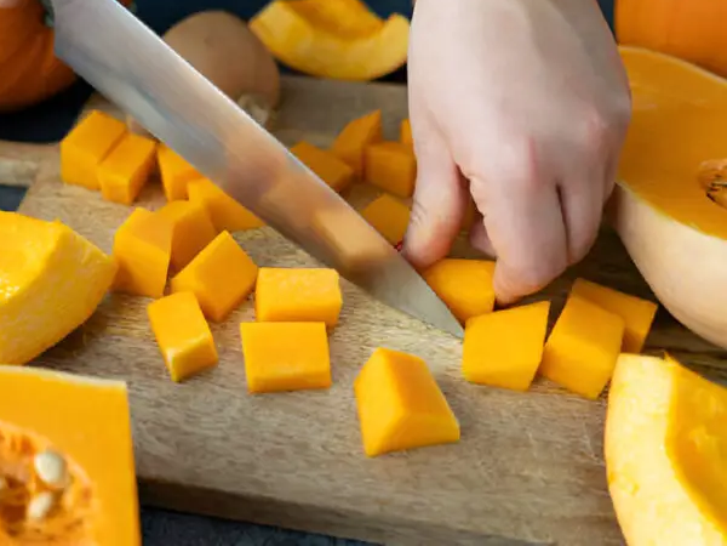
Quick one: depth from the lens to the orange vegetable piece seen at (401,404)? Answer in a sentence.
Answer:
From the lens, the orange vegetable piece seen at (401,404) is about 463 millimetres away.
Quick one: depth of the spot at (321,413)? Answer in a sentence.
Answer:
From the lens, the spot at (321,413) is about 490 millimetres away.
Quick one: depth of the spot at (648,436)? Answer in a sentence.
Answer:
From the lens, the spot at (648,436) is about 436 millimetres away.
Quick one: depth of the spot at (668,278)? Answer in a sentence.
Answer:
From the lens, the spot at (668,278) is about 490 millimetres away.
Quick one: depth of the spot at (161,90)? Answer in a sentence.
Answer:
From the lens, the spot at (161,90) is about 523 millimetres away.
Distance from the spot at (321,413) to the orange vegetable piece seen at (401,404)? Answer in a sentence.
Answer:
distance from the orange vegetable piece seen at (401,404) to the spot at (321,413) is roughly 38 millimetres
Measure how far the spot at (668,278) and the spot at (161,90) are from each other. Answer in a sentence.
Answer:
distance from the spot at (668,278) to the spot at (161,90) is roughly 207 millimetres
